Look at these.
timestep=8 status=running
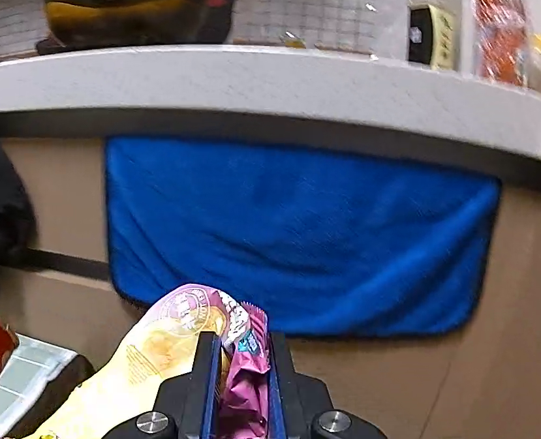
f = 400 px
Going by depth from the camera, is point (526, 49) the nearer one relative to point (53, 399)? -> no
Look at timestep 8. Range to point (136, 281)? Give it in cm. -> 37.5 centimetres
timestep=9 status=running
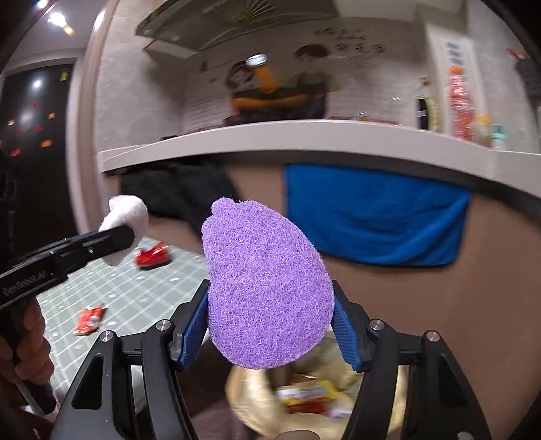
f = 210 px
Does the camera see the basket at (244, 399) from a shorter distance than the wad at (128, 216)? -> no
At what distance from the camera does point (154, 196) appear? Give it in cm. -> 57.8 centimetres
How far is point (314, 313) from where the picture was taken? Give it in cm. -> 9.3 centimetres
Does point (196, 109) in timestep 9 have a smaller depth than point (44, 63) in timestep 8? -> no
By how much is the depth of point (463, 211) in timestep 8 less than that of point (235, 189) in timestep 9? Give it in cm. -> 12.4 centimetres
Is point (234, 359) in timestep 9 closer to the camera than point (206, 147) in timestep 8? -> yes
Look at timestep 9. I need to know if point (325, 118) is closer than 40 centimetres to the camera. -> no
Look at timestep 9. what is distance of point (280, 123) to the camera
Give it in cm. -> 33.7 centimetres
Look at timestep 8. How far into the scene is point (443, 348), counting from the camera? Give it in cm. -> 36.0 centimetres
